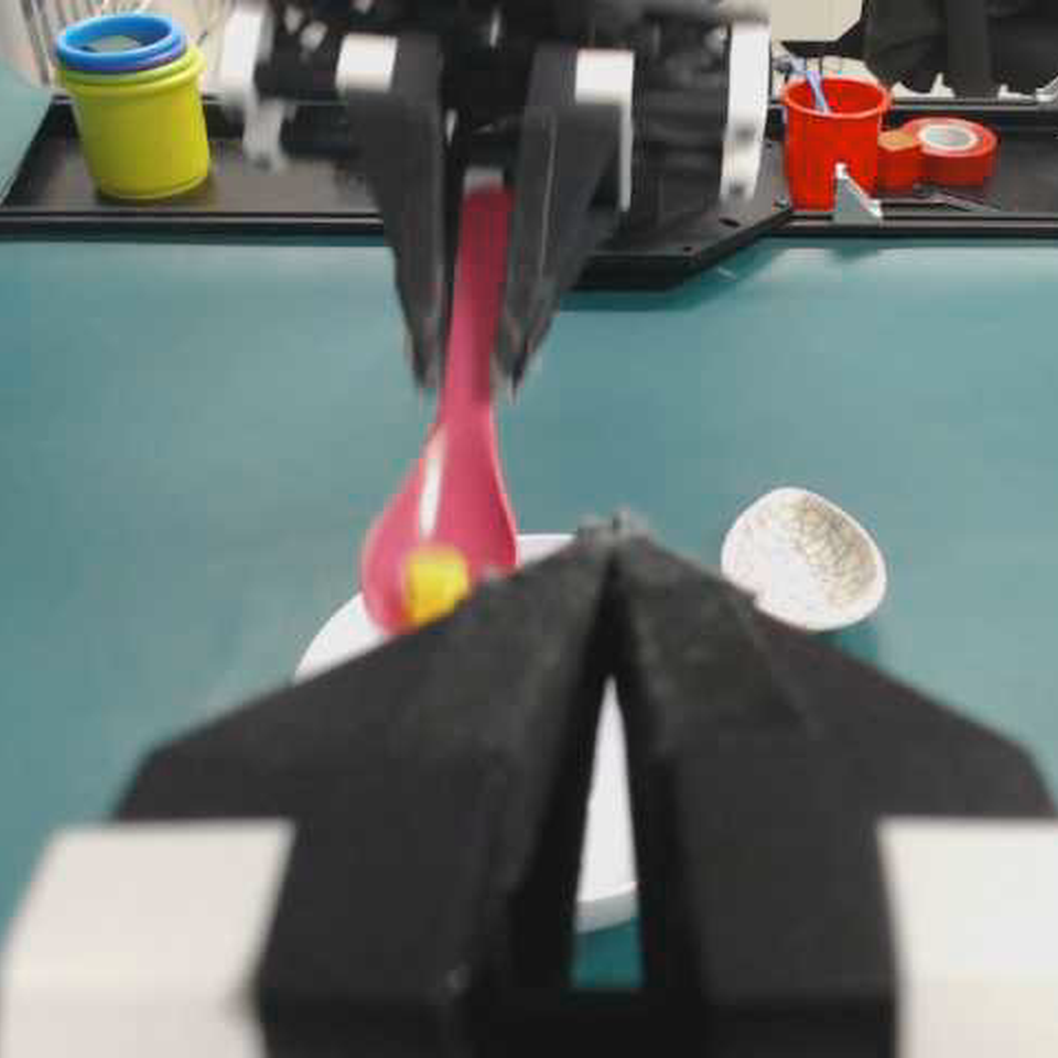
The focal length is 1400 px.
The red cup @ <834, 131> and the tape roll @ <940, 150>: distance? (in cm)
around 8.2 centimetres
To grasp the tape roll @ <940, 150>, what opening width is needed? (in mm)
around 47 millimetres
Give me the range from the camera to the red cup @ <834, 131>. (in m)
around 0.791 metres
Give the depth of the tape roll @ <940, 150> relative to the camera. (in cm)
around 83.4 centimetres
